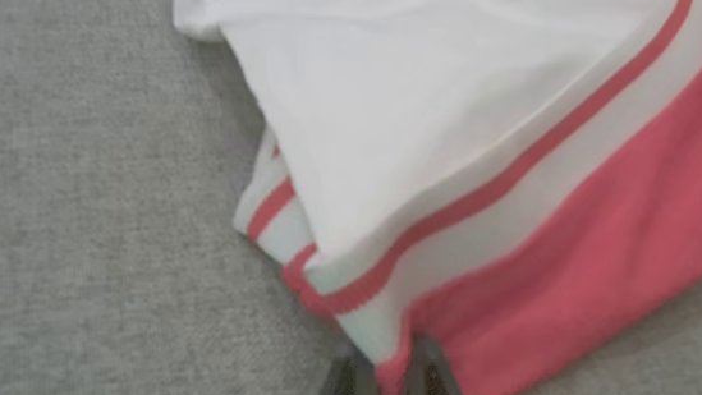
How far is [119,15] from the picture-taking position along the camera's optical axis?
16.4 centimetres

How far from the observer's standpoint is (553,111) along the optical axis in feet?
0.395

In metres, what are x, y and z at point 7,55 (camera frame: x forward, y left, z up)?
(0.146, 0.075, 0.030)

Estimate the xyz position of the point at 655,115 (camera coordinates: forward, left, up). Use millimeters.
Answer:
(128, -62, 17)

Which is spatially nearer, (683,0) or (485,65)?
(485,65)

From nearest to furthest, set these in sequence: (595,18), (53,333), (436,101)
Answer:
(53,333)
(436,101)
(595,18)

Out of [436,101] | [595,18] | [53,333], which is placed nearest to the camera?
[53,333]

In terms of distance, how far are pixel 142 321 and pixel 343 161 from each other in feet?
0.139

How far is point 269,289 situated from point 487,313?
37mm

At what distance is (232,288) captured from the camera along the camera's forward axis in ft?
0.342

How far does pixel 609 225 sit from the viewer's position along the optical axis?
113 mm

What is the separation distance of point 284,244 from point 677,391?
0.235 ft

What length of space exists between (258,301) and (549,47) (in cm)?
8.1

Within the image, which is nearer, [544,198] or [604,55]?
[544,198]

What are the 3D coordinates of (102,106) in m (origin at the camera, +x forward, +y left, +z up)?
(0.136, 0.051, 0.018)

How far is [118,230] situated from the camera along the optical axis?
4.37 inches

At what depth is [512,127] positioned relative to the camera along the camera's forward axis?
4.65 inches

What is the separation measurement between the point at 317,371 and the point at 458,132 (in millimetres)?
49

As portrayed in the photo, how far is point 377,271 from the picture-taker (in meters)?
0.095

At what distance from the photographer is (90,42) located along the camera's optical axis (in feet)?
0.501

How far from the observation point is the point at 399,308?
96mm
